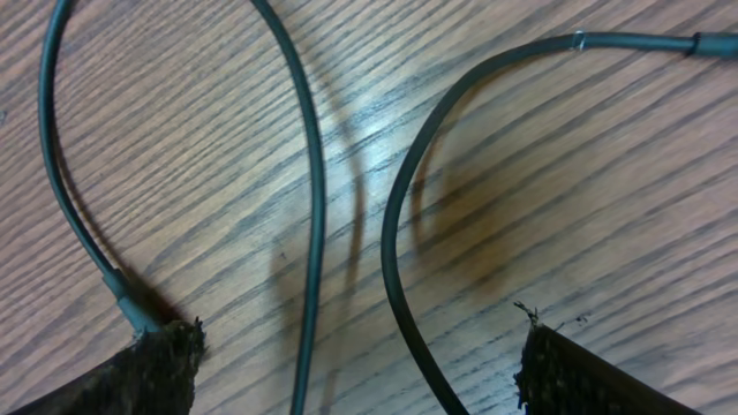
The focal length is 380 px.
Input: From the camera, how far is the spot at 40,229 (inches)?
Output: That's 6.0 in.
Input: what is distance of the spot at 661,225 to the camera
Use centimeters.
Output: Approximately 11.7 cm.
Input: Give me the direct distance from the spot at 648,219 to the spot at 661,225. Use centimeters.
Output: About 0.4 cm.
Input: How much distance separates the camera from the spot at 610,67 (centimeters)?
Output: Around 11.5 cm.
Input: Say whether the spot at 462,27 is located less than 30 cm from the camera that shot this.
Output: Yep
